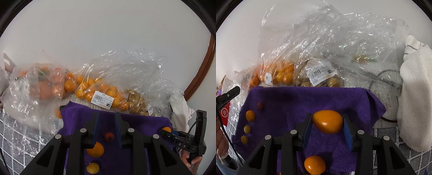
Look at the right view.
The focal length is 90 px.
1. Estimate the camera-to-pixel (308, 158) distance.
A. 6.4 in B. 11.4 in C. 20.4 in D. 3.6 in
D
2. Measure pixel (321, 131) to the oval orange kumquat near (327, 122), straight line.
0.6 in.
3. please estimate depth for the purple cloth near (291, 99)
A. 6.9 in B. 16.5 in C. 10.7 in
A
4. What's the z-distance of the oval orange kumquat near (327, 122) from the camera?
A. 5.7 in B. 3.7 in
B
